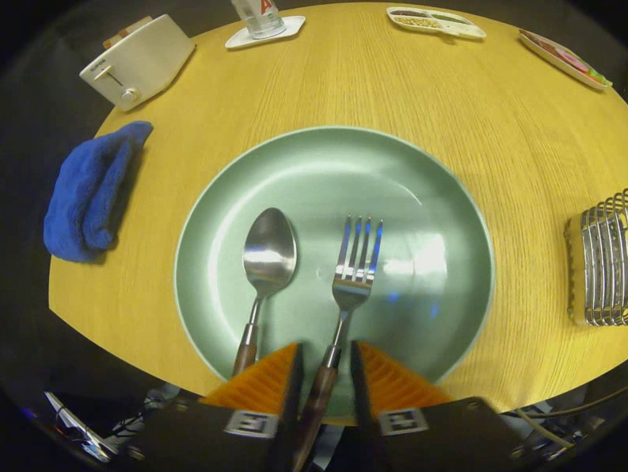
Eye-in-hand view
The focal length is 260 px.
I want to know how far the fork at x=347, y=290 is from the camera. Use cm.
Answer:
Around 15.3 cm
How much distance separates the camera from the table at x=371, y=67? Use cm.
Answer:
Around 22.4 cm
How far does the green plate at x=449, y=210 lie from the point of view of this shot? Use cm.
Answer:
Around 14.4 cm
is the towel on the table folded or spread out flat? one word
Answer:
folded
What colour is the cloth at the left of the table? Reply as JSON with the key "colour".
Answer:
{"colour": "blue"}
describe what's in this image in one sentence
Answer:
A wrist camera view of a gripper over a round plate holding a spoon and a fork on a wooden table, with a cloth, a toaster, a wire rack and some small dishes around the edge.
